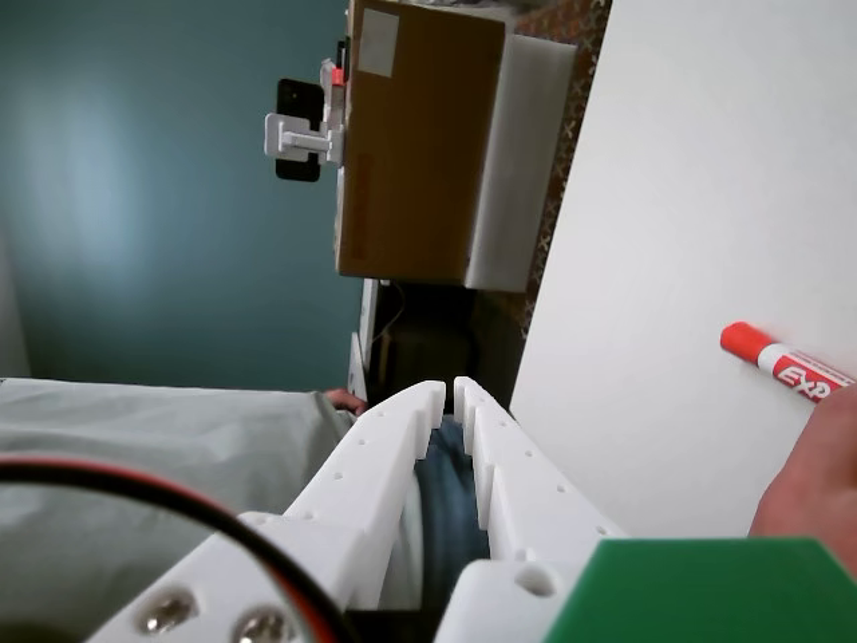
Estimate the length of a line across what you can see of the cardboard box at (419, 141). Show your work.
Physical size ≈ 26.2 cm
Edge pixels: (346, 137), (485, 145)
Apparent size = √((485 − 346)² + (145 − 137)²) = 139 px
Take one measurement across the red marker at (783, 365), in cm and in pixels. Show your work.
Physical size ≈ 1.7 cm
Edge pixels: (777, 378), (792, 348)
Apparent size = √((792 − 777)² + (378 − 348)²) = 34 px
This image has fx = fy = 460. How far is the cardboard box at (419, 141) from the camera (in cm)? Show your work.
Depth = focal length × physical size ÷ apparent size = 460 × 26.2 ÷ 139 = 86.7 cm
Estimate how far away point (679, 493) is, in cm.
30.1
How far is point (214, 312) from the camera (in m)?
3.800
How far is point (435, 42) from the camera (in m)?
0.838
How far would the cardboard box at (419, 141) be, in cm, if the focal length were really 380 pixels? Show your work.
Depth = focal length × physical size ÷ apparent size = 380 × 26.2 ÷ 139 = 71.6 cm
